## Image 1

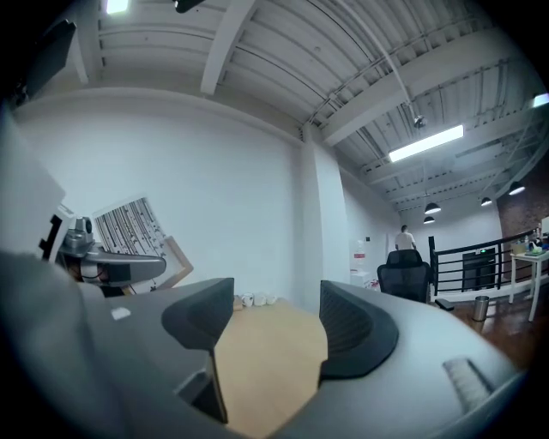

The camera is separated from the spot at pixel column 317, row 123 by 5.3 ft.
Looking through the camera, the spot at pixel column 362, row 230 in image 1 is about 7.3 ft away.
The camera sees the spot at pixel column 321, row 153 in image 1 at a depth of 4.9 ft.
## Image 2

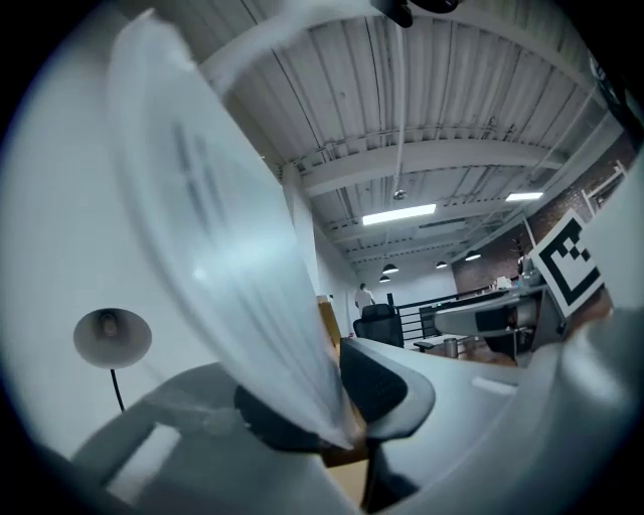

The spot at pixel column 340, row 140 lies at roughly 4.9 ft from the camera.
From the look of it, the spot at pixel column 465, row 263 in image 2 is 14.4 ft from the camera.
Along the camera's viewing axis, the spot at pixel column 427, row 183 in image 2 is 7.2 ft out.
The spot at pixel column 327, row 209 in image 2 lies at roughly 9.3 ft from the camera.
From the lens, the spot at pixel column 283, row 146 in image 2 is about 4.9 ft away.
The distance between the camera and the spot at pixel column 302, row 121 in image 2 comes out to 4.1 ft.
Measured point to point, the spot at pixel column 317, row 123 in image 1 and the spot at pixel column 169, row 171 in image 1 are 6.4 ft apart.
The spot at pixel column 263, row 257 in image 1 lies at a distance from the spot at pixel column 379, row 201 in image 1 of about 12.5 ft.
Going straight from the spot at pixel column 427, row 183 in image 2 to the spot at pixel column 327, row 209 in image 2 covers 6.2 ft.
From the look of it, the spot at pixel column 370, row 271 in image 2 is 16.5 ft from the camera.
